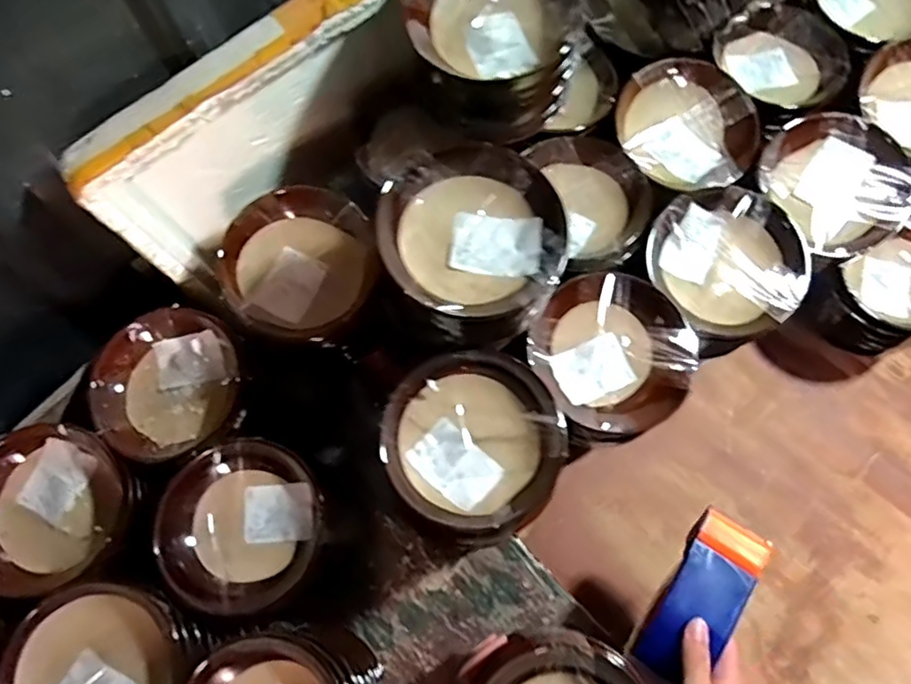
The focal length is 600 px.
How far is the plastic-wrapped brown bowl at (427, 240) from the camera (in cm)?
46.4
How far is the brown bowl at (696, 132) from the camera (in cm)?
61.9
